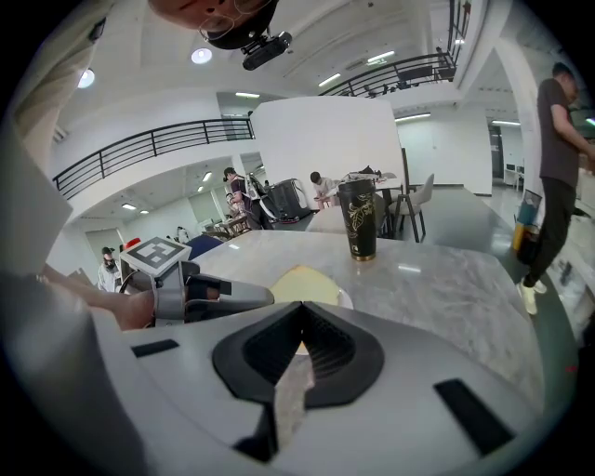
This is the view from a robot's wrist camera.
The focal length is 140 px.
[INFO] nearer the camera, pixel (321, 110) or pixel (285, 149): pixel (321, 110)
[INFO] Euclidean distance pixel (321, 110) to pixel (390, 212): 256 cm
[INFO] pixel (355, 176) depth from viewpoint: 149 cm
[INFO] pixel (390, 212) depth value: 148 cm
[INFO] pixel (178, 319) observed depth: 10 cm
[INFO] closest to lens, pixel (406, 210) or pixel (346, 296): pixel (346, 296)
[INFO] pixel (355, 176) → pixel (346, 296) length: 158 cm
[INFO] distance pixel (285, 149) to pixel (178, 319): 394 cm
